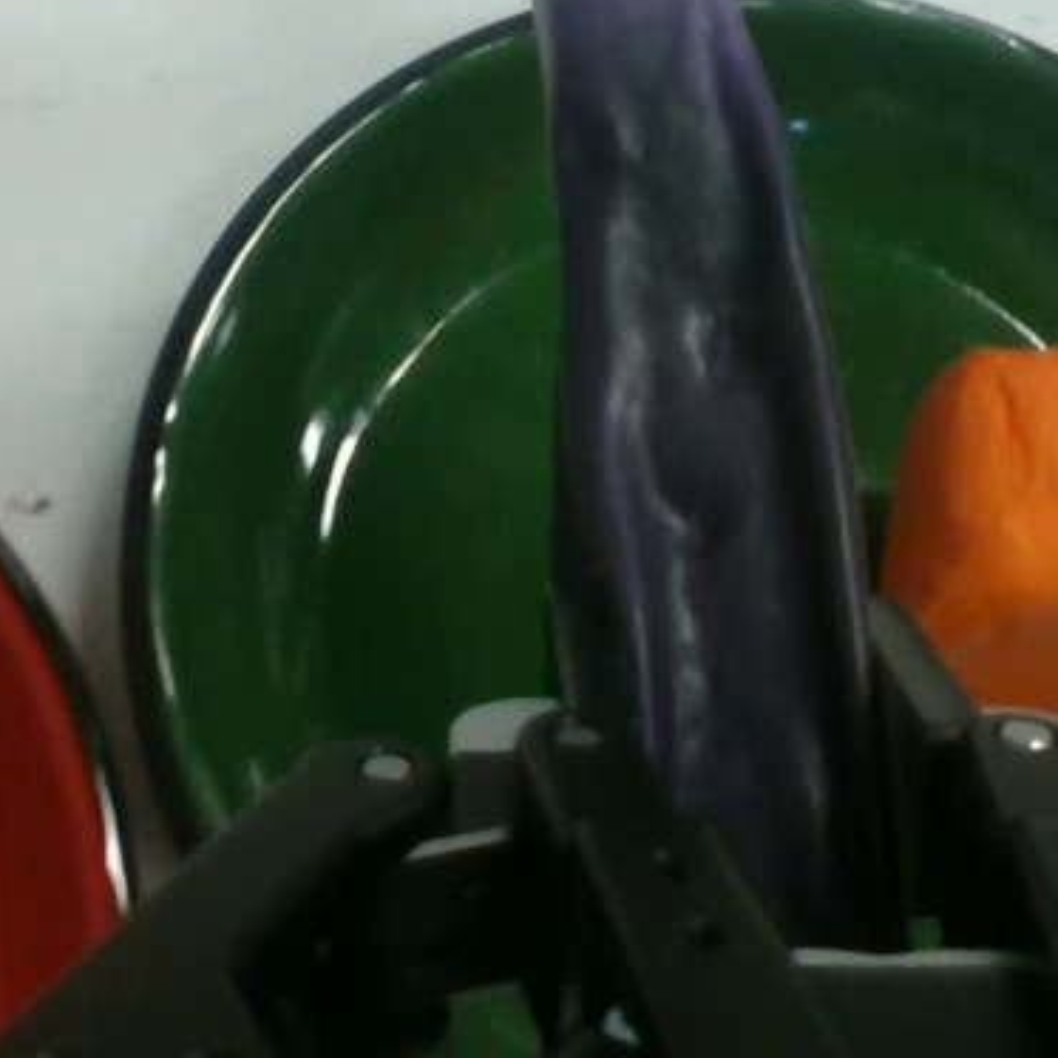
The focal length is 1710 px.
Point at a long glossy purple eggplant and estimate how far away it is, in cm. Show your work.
Location: (707, 520)
Edges: (562, 334), (816, 310)
Size in the image = √((816 - 562)² + (334 - 310)²) = 255 px
Physical size ≈ 2.5 cm
Depth = focal length × physical size / size in the image = 1710 × 2.5 / 255 = 16.8 cm
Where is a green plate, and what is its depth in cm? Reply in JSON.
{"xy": [336, 554], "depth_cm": 30.0}
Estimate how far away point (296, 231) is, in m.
0.297
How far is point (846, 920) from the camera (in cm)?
15.0
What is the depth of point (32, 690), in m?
0.263
